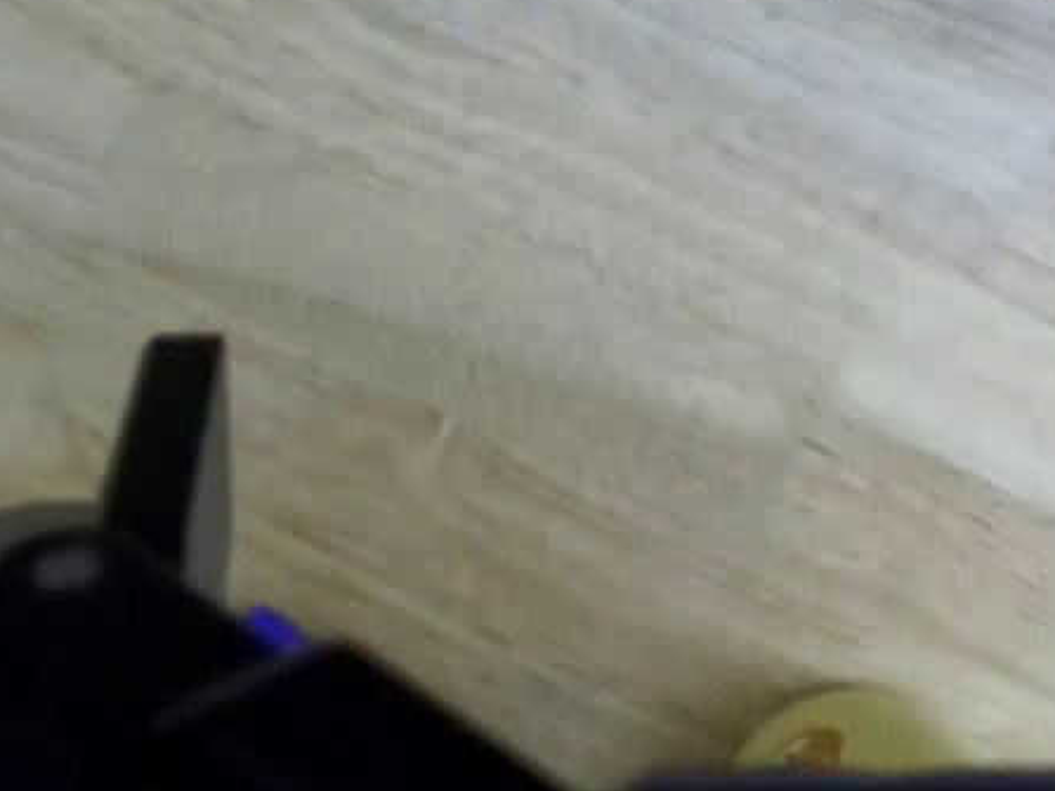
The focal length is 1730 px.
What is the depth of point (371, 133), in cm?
52.4
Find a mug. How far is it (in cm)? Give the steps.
Location: (855, 728)
Edge pixels: (754, 727), (942, 727)
Size in the image = 942 - 754 = 188 px
Actual size ~ 5.6 cm
Depth = focal length * actual size / size in the image = 1730 * 5.6 / 188 = 51.5 cm
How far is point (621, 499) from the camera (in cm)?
52.6
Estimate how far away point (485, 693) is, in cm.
53.2
